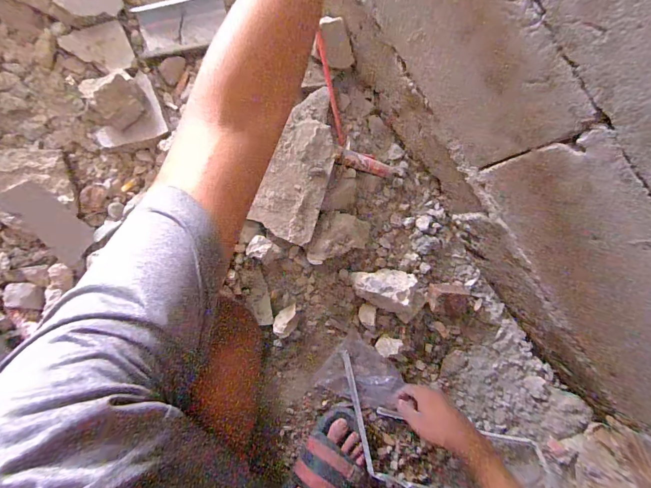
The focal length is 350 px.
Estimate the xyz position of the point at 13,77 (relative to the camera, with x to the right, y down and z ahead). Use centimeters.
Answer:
(-47.5, -25.4, 53.9)

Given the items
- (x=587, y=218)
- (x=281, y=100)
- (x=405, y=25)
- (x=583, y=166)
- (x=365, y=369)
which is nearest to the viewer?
(x=281, y=100)

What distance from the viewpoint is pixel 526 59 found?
0.34 m

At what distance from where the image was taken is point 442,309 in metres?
0.67

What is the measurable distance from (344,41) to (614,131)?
0.41 m

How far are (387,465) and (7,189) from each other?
750mm

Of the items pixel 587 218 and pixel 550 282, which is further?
pixel 550 282

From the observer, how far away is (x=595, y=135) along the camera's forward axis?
1.066 feet

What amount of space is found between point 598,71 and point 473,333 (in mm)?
502

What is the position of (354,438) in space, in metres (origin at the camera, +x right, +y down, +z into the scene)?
(0.052, 0.345, 0.626)

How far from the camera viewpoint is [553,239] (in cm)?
46.5

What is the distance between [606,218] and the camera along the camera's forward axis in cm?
37.5

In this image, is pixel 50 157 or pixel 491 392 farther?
pixel 491 392

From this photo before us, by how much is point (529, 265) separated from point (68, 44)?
770 millimetres

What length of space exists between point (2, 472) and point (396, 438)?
0.64 m

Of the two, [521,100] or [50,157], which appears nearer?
[521,100]

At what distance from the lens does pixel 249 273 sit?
60.0cm

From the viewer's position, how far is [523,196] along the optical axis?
0.46 meters

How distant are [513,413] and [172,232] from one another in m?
0.73

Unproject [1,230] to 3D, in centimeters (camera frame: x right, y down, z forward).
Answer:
(-48.1, -2.0, 52.5)

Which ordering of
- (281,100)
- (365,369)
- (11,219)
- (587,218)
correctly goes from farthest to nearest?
(365,369) > (11,219) > (587,218) > (281,100)

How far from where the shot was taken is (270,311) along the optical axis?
61.7 cm

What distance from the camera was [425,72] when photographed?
1.535ft
